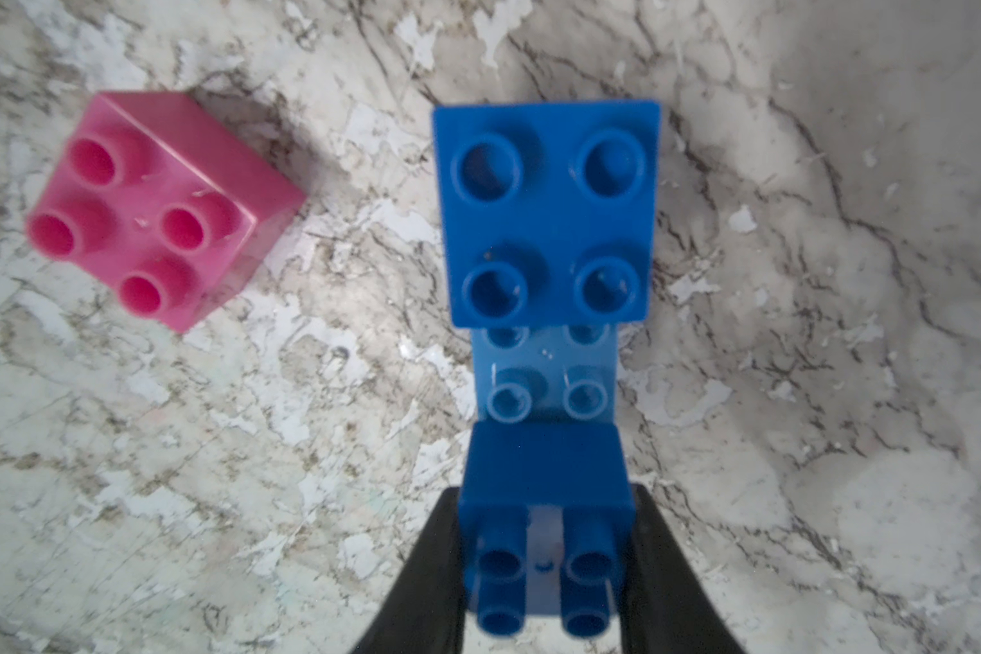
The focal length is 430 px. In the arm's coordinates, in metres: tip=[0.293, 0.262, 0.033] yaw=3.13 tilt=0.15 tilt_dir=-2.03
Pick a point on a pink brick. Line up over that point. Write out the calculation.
Pink brick: at (150, 224)
Going straight down, the gripper lands at: (535, 515)
Offset right in the image ≈ -0.073 m
Offset up in the image ≈ 0.060 m
Image right, in the arm's axes = (cos(yaw), sin(yaw)) = (cos(3.13), sin(3.13)) = (-1.000, 0.012)
Image up, in the arm's axes = (-sin(yaw), cos(yaw)) = (-0.012, -1.000)
Move = offset right * image right + offset up * image up = -0.073 * (-1.000, 0.012) + 0.060 * (-0.012, -1.000) = (0.072, -0.061) m
Goal = tip + move = (0.293, 0.262) + (0.072, -0.061) = (0.365, 0.201) m
Distance to move = sqrt(0.072^2 + (-0.061)^2) = 0.094 m
Lined up before the move (within 0.02 m)? 0.094 >= 0.02, so no
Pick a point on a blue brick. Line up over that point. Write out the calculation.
Blue brick: at (544, 507)
Going straight down, the gripper lands at: (535, 515)
Offset right in the image ≈ 0.001 m
Offset up in the image ≈ 0.020 m
Image right, in the arm's axes = (cos(yaw), sin(yaw)) = (cos(3.13), sin(3.13)) = (-1.000, 0.012)
Image up, in the arm's axes = (-sin(yaw), cos(yaw)) = (-0.012, -1.000)
Move = offset right * image right + offset up * image up = 0.001 * (-1.000, 0.012) + 0.020 * (-0.012, -1.000) = (-0.001, -0.020) m
Goal = tip + move = (0.293, 0.262) + (-0.001, -0.020) = (0.292, 0.242) m
Distance to move = sqrt((-0.001)^2 + (-0.020)^2) = 0.02002 m
Lined up before the move (within 0.02 m)? 0.02002 >= 0.02, so no
